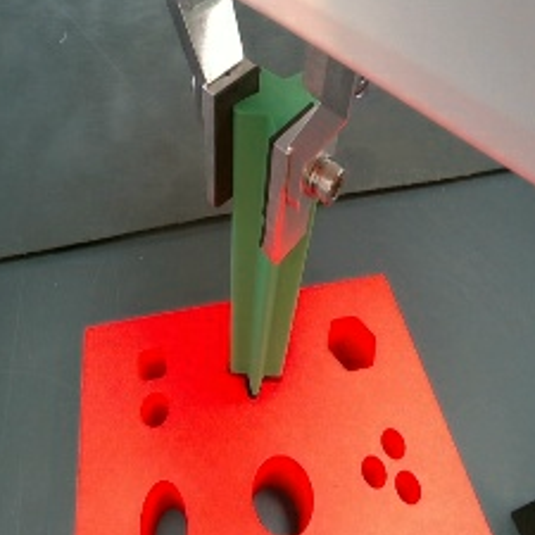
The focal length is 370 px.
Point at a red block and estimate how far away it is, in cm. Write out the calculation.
Pixel: (355, 431)
Endpoints: (82, 431), (448, 431)
Apparent size = 448 - 82 = 366 px
Actual size ~ 23.1 cm
Distance = focal length * actual size / apparent size = 370 * 23.1 / 366 = 23.4 cm
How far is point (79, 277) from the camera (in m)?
0.350
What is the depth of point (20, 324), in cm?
32.5
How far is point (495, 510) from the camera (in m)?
0.261
